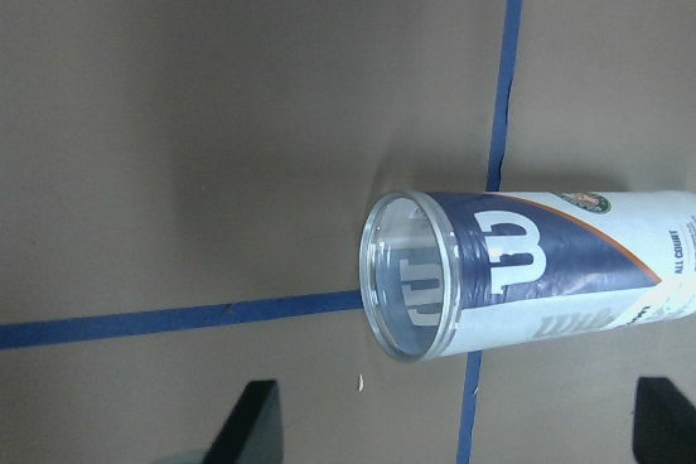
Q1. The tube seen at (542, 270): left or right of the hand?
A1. right

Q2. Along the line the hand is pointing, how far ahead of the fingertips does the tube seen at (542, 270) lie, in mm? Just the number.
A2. 95

